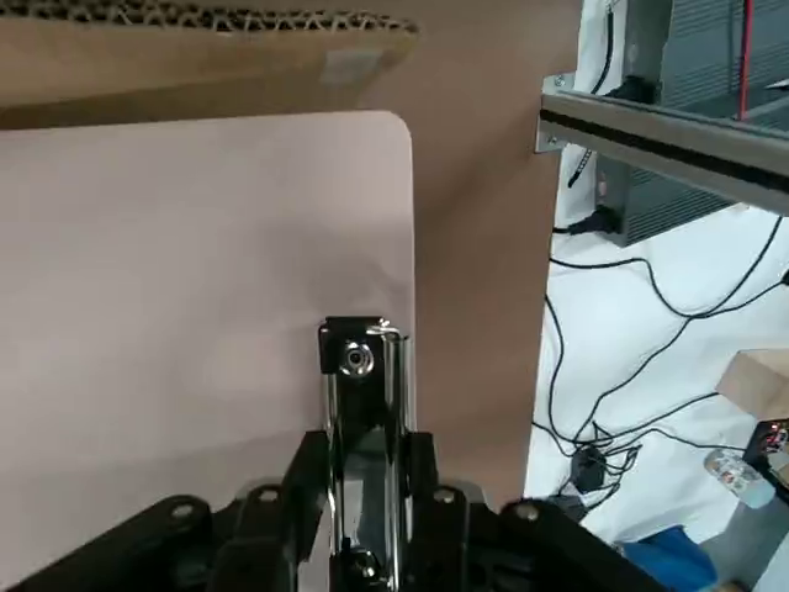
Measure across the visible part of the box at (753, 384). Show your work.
Physical span ~ 11.8 cm
Edges: (753, 350), (753, 415)
Apparent span = 415 - 350 = 65 px
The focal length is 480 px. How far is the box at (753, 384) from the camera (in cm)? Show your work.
Distance from the camera = focal length * physical span / apparent span = 480 * 11.8 / 65 = 87.1 cm
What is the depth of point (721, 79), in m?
0.51
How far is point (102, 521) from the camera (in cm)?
17.1
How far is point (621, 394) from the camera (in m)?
0.81
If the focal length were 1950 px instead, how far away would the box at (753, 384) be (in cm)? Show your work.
Distance from the camera = focal length * physical span / apparent span = 1950 * 11.8 / 65 = 354.0 cm
